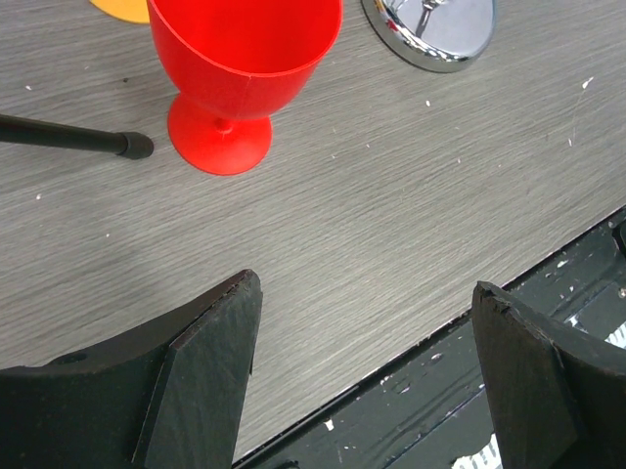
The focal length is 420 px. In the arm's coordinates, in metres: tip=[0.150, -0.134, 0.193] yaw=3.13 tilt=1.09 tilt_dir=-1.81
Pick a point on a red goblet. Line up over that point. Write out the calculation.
Red goblet: pixel (243, 48)
Going straight down, the gripper lands at: (270, 298)
Offset right in the picture ≈ -0.039 m
Offset up in the picture ≈ 0.144 m
Picture right, in the arm's axes = (cos(yaw), sin(yaw)) = (cos(3.13), sin(3.13)) = (-1.000, 0.012)
Picture up, in the arm's axes = (-sin(yaw), cos(yaw)) = (-0.012, -1.000)
Move = offset right × picture right + offset up × picture up = -0.039 × (-1.000, 0.012) + 0.144 × (-0.012, -1.000) = (0.037, -0.144) m
Goal = tip + move = (0.150, -0.134) + (0.037, -0.144) = (0.187, -0.278) m
Distance to move = √(0.037² + (-0.144)²) = 0.149 m
Lined up before moving (within 0.02 m)? 0.149 ≥ 0.02, so no
